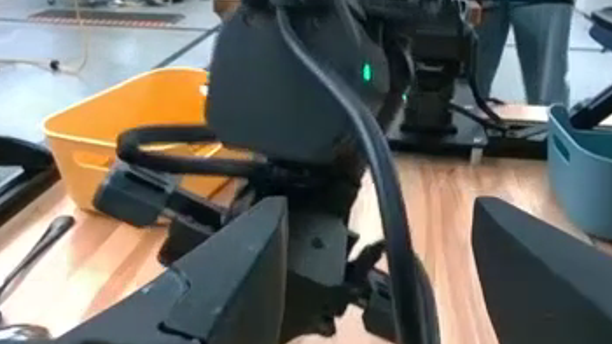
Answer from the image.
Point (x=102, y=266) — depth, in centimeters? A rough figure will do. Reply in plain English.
The distance from the camera to point (x=102, y=266) is 45 centimeters.
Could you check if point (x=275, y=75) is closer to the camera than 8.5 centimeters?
no
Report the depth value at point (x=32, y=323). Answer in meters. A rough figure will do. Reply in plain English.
The camera is separated from point (x=32, y=323) by 0.39 meters.
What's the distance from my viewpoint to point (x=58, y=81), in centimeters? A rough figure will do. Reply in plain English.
From where the picture was taken, point (x=58, y=81) is about 353 centimeters away.
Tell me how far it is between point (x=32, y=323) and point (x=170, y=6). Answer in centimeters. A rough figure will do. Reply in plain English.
The 3D distance between point (x=32, y=323) and point (x=170, y=6) comes to 522 centimeters.
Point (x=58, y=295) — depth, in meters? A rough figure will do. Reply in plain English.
From the lens, point (x=58, y=295) is about 0.42 meters away.
